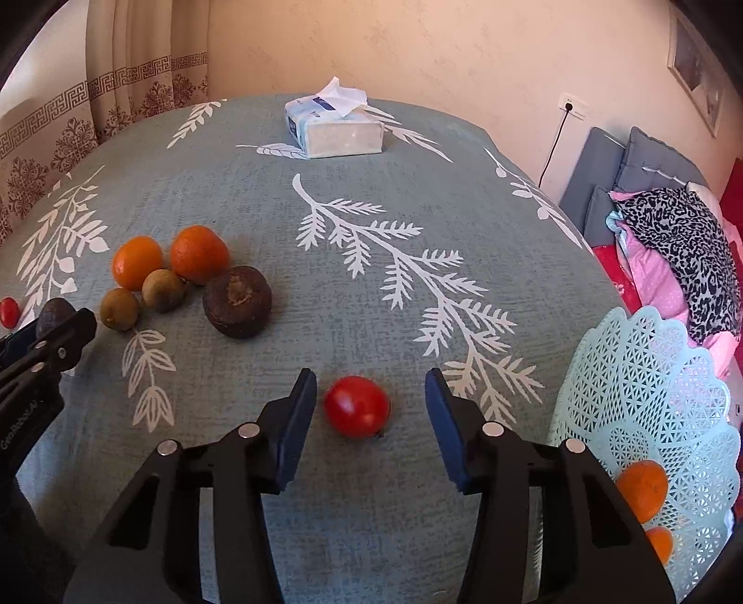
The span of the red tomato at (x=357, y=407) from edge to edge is 2.7 cm.
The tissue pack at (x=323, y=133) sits 25.9 cm from the camera.
